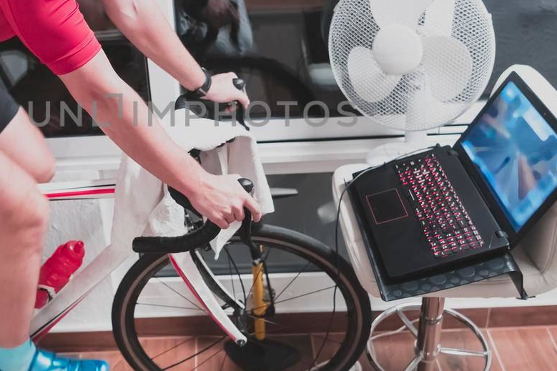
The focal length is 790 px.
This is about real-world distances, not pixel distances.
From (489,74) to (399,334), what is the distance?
103 cm

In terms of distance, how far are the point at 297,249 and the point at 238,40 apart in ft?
1.84

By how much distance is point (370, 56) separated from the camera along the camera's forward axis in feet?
5.40

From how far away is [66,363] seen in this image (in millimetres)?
1908

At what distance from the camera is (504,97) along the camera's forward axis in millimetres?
1678

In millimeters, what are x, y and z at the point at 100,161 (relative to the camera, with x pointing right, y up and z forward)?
(-465, 62, 2030)

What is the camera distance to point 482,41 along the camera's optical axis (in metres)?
1.60

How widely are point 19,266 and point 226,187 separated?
0.55 metres

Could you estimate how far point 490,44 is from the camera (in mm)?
1597

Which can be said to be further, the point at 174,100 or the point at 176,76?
the point at 174,100

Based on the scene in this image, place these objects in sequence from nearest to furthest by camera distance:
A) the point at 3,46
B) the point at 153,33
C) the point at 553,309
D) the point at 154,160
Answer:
the point at 154,160 → the point at 153,33 → the point at 3,46 → the point at 553,309

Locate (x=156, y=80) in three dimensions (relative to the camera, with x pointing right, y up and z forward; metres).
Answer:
(-0.31, 0.27, 1.97)

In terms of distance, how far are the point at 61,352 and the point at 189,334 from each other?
385 millimetres

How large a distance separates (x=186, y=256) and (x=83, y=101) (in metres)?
0.60

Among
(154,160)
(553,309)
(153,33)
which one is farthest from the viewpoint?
(553,309)

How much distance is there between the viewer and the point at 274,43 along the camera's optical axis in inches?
80.2

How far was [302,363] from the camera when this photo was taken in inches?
90.0

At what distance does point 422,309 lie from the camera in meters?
1.86

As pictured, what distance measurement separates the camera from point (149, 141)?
4.38ft

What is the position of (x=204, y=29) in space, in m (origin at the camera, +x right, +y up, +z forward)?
(-0.19, 0.40, 1.97)

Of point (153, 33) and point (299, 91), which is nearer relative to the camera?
point (153, 33)

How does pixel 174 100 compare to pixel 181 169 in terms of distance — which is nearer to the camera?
pixel 181 169

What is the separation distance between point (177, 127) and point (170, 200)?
149 mm
